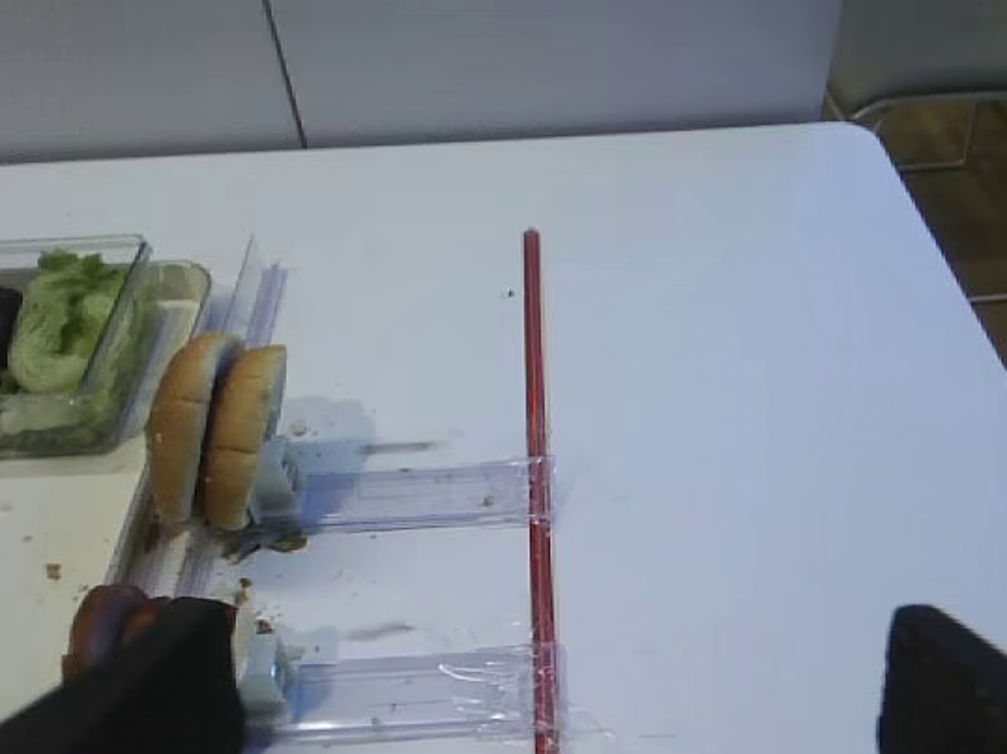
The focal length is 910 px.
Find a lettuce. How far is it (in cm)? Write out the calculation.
Position in the image: (72, 298)
Edges: (22, 305), (98, 338)
Size in pixels = sqrt((98 - 22)**2 + (338 - 305)**2) = 83 px
Real size ~ 4.9 cm
Depth = focal length * real size / size in pixels = 910 * 4.9 / 83 = 53.7 cm
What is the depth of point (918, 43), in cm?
138.2
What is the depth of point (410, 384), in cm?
53.0
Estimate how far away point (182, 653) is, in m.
0.10
